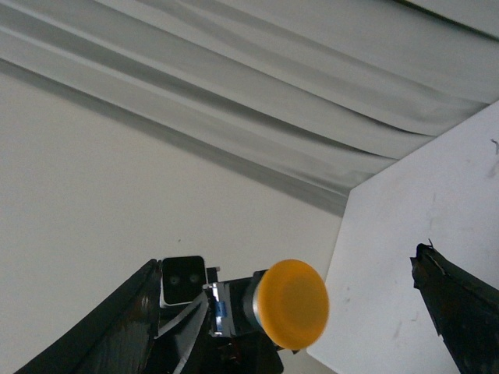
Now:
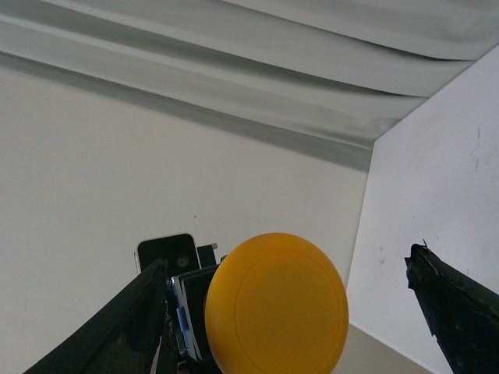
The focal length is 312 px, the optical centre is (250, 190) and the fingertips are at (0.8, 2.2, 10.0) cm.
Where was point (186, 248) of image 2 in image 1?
[198, 267]
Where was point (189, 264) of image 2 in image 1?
[198, 280]
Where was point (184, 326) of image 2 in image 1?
[223, 314]
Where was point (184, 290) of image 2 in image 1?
[228, 290]
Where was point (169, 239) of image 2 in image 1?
[184, 259]
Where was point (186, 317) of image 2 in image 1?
[226, 308]
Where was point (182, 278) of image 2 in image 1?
[226, 282]
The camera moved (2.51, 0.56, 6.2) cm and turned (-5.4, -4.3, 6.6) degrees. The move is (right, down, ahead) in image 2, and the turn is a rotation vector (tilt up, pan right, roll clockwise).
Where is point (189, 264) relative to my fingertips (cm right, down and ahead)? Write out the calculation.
Match in image 1: (198, 280)
Lens distortion: small
Corrected for the turn = (198, 280) rotated by (5.4, 4.3, -6.6) degrees = (231, 252)
Shift in x = 231 - 189 = 42 px
Pixels from centre = 231 - 250 = -19 px
Depth = (focal length × move right - pixels from centre × move ahead) / shift = (312 × 2.51 - (-19) × 6.2) / 42 = (783.12 - (-117.8)) / 42 = 900.92 / 42 = 21.5 cm
Right of the camera = (x - centre x) × depth / focal length = (189 - 250) × 21.5 / 312 = -4.2 cm
Down from the camera = (y - centre y) × depth / focal length = (264 - 190) × 21.5 / 312 = 5.1 cm
From the fingertips = (right, down, depth) - fingertips = (-4.2, 5.1, 21.5) - (0.8, 2.2, 10.0) = (-5.0, 2.9, 11.5) cm
Between the fingers? no
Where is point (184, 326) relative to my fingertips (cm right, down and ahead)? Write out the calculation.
Match in image 1: (223, 314)
Lens distortion: small
Corrected for the turn = (223, 314) rotated by (5.4, 4.3, -6.6) degrees = (259, 282)
Shift in x = 259 - 184 = 75 px
Pixels from centre = 259 - 250 = 9 px
Depth = (focal length × move right - pixels from centre × move ahead) / shift = (312 × 2.51 - 9 × 6.2) / 75 = (783.12 - 55.8) / 75 = 727.32 / 75 = 9.7 cm
Right of the camera = (x - centre x) × depth / focal length = (184 - 250) × 9.7 / 312 = -2.1 cm
Down from the camera = (y - centre y) × depth / focal length = (326 - 190) × 9.7 / 312 = 4.2 cm
From the fingertips = (right, down, depth) - fingertips = (-2.1, 4.2, 9.7) - (0.8, 2.2, 10.0) = (-2.9, 2.0, -0.3) cm
Between the fingers? maybe
